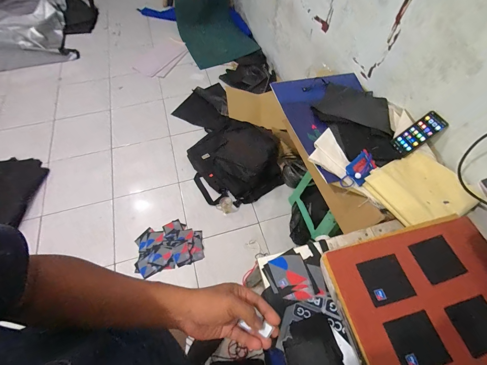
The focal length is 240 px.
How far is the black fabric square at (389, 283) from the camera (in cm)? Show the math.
Opposite edges: (374, 258), (396, 302)
Real size ≈ 10.4 cm
Size in the image = √((396 - 374)² + (302 - 258)²) = 49 px
Depth = focal length × real size / size in the image = 240 × 10.4 / 49 = 50.9 cm
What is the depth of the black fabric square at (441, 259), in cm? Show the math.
Opposite edges: (425, 239), (450, 279)
Real size ≈ 10.6 cm
Size in the image = √((450 - 425)² + (279 - 239)²) = 47 px
Depth = focal length × real size / size in the image = 240 × 10.6 / 47 = 54.1 cm
